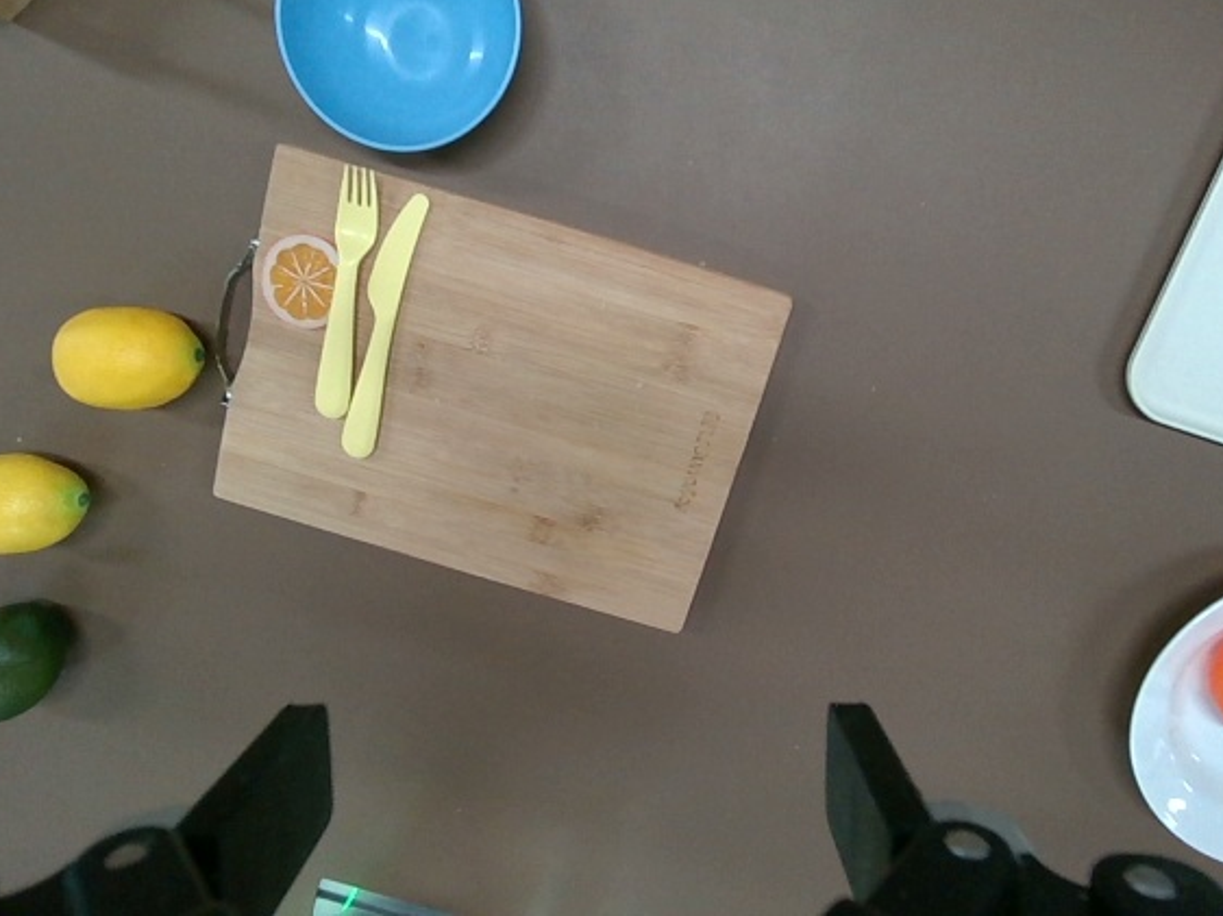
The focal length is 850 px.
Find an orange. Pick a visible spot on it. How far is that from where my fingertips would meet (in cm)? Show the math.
Where the fingertips would meet: pixel (581, 722), depth ~ 16.4 cm
Orange: pixel (301, 262), depth ~ 52.7 cm
Forward = object depth - fingertip depth = 52.7 - 16.4 = 36.3 cm
Right of the fingertips ~ -19.8 cm
Down from the fingertips ~ -15.1 cm
Total distance = sqrt(forward**2 + right**2 + down**2) = sqrt(36.3**2 + (-19.8)**2 + (-15.1)**2) = 44.0 cm
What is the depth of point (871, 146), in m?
0.510
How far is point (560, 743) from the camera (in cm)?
60.9
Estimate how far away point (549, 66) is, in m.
0.509
